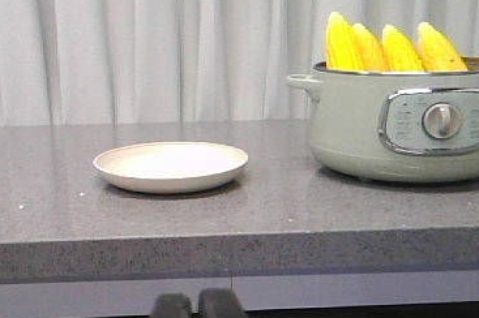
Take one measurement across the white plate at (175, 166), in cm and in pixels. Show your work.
Actual span ≈ 17.8 cm
Edge pixels: (100, 170), (244, 164)
Apparent span = √((244 - 100)² + (170 - 164)²) = 144 px
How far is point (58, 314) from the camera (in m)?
0.65
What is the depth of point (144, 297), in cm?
65.6
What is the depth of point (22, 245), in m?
0.63
